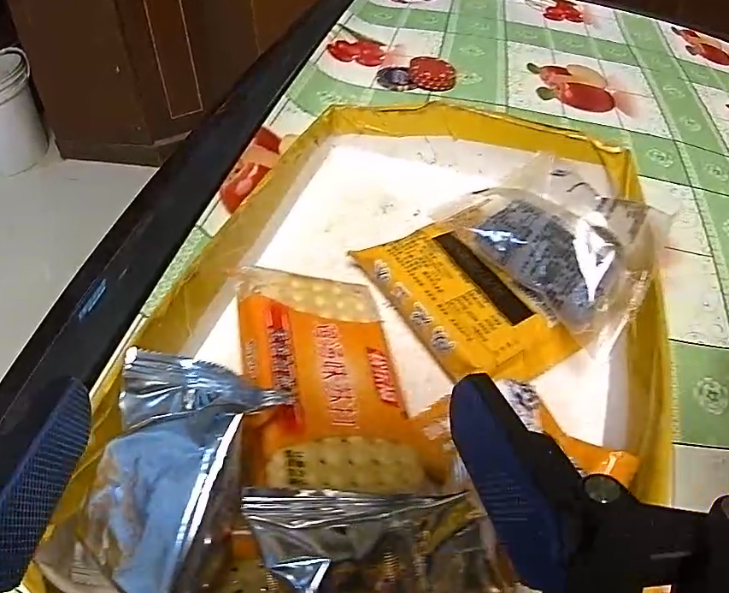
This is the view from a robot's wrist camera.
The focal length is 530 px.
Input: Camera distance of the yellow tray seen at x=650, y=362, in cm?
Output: Roughly 18.2 cm.
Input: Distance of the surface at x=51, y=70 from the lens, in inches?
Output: Roughly 50.6 in.
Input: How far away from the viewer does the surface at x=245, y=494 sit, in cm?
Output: Roughly 13.9 cm.
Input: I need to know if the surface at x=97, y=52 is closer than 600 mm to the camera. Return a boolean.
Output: False
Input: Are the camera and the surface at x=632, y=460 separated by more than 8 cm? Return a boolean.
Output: True
